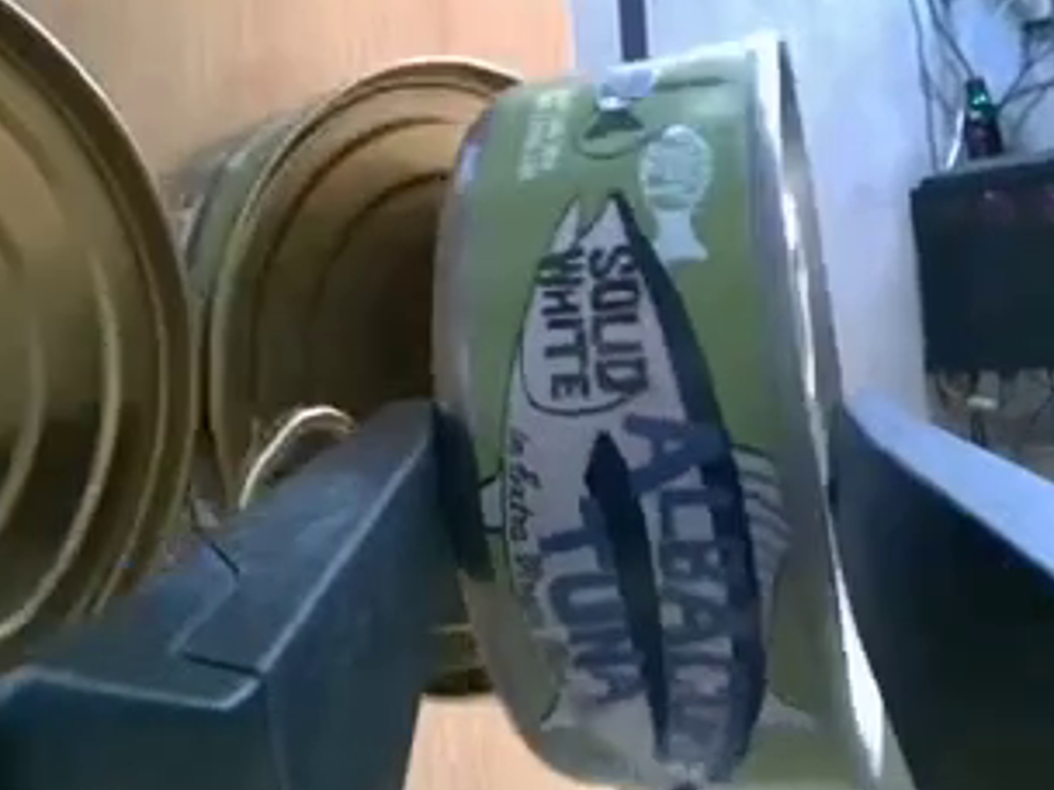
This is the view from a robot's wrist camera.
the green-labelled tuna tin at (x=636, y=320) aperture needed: 1.2 in
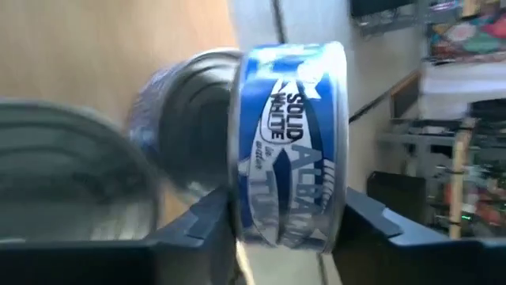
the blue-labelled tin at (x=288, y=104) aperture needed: 1.4 in
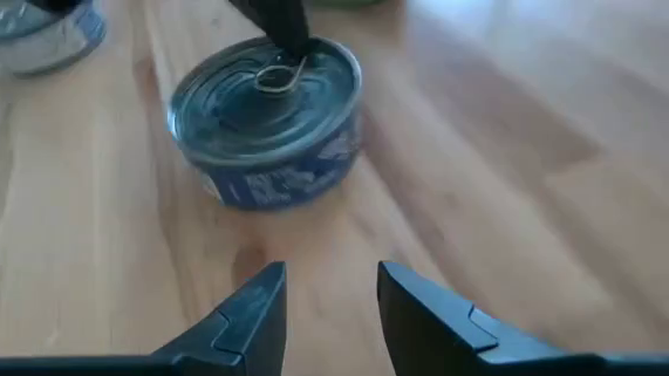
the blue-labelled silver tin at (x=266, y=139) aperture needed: 3.1 in
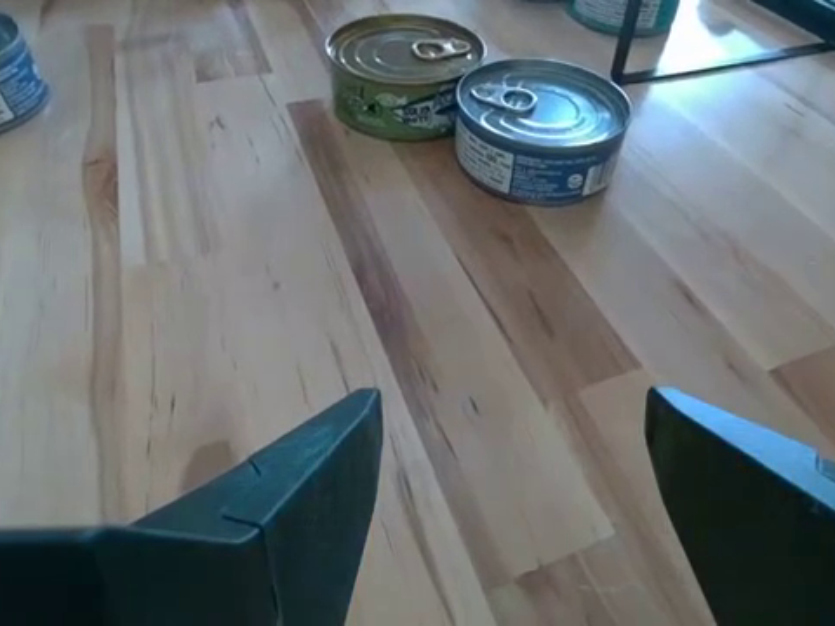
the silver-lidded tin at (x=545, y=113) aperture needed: 3.0 in
